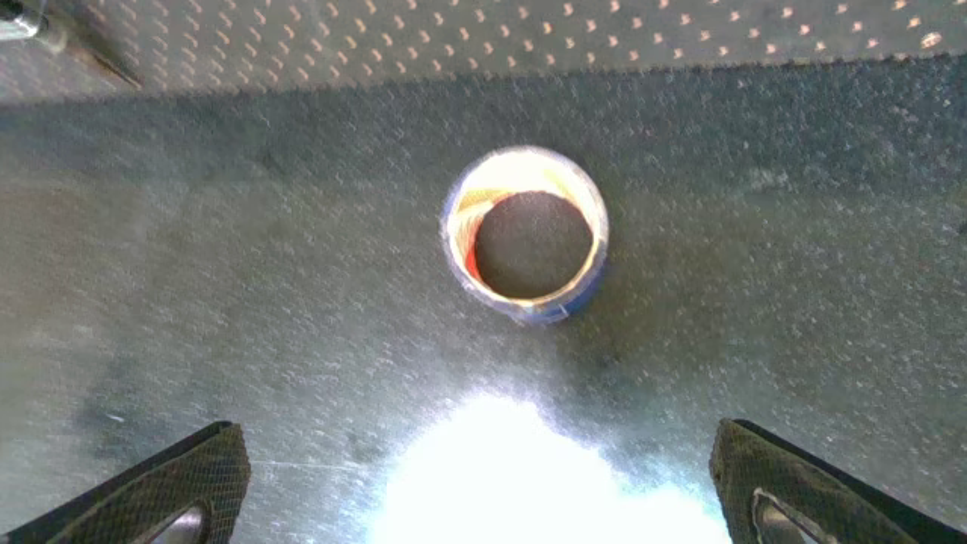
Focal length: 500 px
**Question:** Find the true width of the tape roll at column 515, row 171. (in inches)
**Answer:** It measures about 3.6 in.

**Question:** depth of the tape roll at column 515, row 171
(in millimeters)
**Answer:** Estimated at 286 mm.

